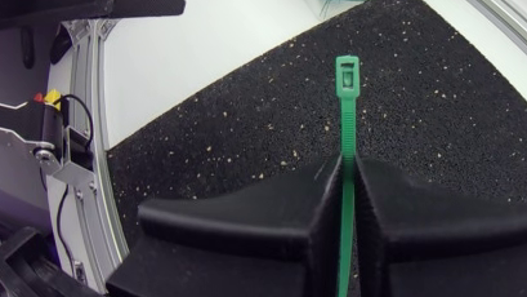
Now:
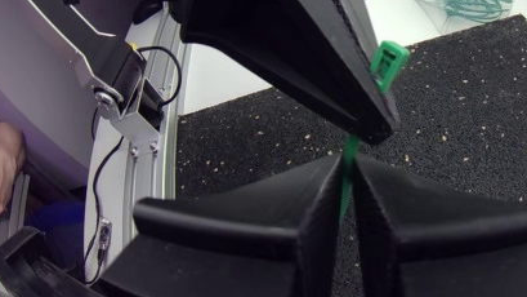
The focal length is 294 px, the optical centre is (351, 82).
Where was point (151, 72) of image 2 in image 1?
[72, 119]
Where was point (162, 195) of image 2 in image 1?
[111, 228]
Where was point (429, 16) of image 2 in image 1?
[308, 4]
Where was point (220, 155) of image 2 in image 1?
[145, 180]
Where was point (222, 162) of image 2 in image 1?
[148, 186]
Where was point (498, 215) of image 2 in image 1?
on the gripper
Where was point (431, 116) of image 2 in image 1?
[312, 109]
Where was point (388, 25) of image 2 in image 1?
[271, 22]
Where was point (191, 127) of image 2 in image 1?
[117, 159]
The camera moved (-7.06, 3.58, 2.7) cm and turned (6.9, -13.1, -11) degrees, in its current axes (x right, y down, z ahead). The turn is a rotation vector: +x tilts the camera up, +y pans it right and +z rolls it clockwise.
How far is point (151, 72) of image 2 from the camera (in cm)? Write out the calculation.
In image 1: (72, 119)
Lens distortion: too large to triangulate
Depth by eye ≈ 43.2 cm
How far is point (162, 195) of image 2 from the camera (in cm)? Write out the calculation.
In image 1: (111, 228)
Lens distortion: too large to triangulate
Depth by eye ≈ 28.6 cm
